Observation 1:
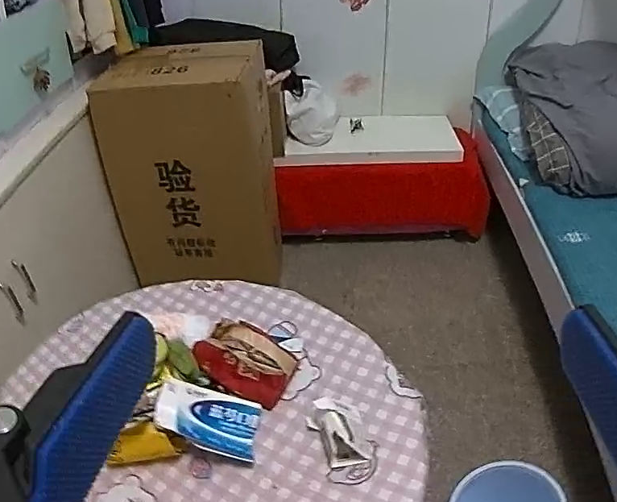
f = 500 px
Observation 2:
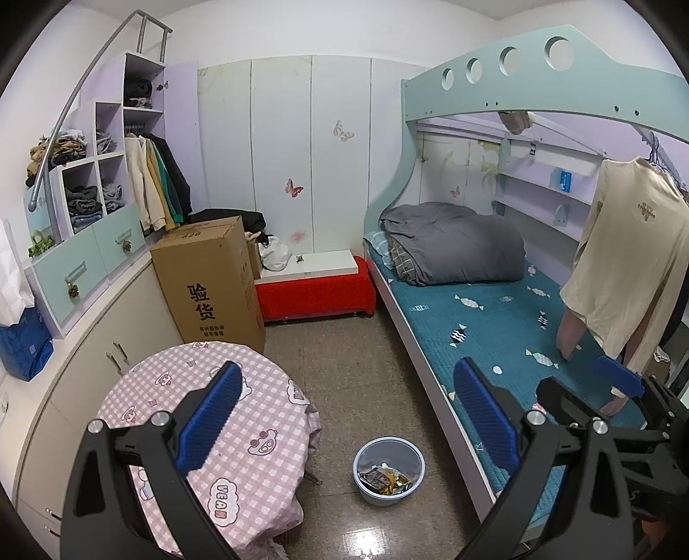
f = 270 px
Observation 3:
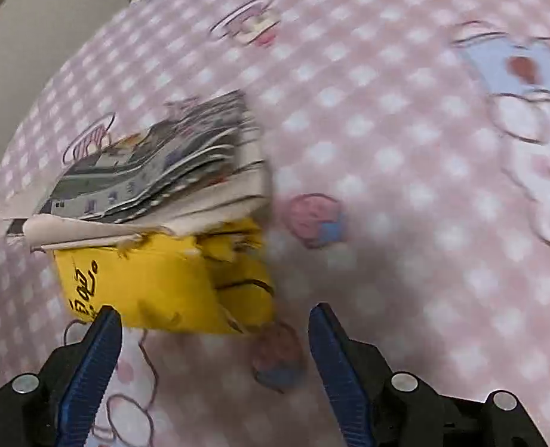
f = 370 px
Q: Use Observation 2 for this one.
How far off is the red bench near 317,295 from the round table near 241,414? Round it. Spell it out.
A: four feet
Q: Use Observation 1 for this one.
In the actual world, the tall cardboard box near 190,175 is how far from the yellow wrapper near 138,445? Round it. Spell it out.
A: three feet
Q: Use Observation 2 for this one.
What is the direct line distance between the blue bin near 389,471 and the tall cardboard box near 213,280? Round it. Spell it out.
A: four feet
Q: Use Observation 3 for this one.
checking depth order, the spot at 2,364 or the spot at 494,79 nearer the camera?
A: the spot at 494,79
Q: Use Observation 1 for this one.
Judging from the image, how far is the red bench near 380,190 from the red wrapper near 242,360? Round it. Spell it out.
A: four feet
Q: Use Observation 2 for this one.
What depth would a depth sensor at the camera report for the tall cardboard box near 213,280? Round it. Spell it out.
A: four feet
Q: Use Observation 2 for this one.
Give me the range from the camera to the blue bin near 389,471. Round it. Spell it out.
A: three feet
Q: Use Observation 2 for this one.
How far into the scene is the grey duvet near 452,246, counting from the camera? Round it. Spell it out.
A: five feet
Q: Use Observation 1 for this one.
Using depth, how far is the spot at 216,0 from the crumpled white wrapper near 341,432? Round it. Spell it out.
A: five feet
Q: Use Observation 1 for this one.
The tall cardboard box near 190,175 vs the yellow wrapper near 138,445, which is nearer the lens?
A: the yellow wrapper
